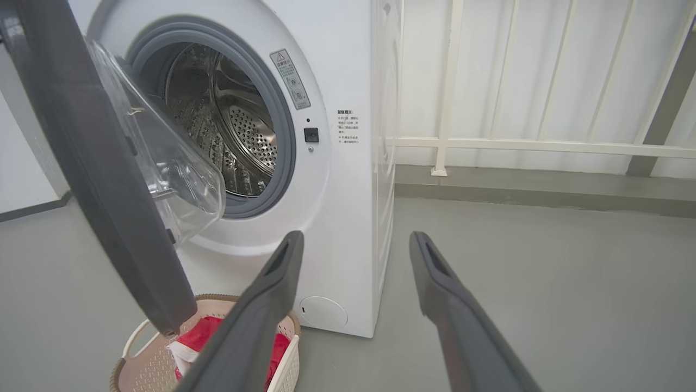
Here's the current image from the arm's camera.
[request] Locate the steel drum and estimate the distance from the camera (inches).
[reply] <239, 136>, 34.2 inches
